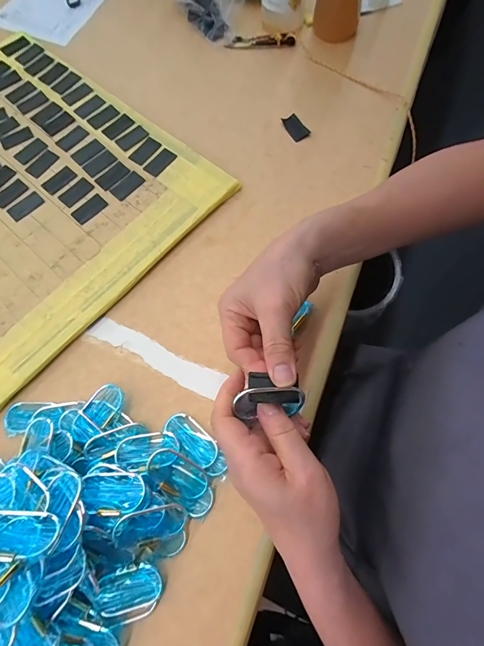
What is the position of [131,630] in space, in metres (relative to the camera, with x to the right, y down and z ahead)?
(-0.091, 0.252, 0.275)

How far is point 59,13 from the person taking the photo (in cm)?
55.0

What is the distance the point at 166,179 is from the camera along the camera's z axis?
423mm

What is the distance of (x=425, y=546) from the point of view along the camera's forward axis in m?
0.229

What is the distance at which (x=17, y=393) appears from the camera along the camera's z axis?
345mm

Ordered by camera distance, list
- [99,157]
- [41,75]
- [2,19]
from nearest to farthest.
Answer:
[99,157], [41,75], [2,19]

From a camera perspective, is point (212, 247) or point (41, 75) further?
point (41, 75)

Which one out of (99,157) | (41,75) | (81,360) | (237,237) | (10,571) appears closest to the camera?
(10,571)

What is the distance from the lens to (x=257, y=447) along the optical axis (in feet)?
0.780

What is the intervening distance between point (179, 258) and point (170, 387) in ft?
0.485

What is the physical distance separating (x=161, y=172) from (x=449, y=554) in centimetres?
46.7

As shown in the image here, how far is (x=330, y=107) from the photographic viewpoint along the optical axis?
1.534 ft

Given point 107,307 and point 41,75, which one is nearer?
point 107,307

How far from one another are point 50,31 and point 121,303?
497 mm

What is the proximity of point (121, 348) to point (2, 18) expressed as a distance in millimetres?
618

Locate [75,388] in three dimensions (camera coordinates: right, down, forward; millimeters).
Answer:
(-173, 68, 349)

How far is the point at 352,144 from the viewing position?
43.8 cm

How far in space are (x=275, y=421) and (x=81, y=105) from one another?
1.658ft

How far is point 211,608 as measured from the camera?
274 mm

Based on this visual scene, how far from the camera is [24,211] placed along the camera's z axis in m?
0.414

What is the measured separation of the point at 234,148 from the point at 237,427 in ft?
1.215

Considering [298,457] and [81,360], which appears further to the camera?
[81,360]

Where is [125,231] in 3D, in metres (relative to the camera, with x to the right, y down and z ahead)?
(-0.140, -0.109, 0.401)
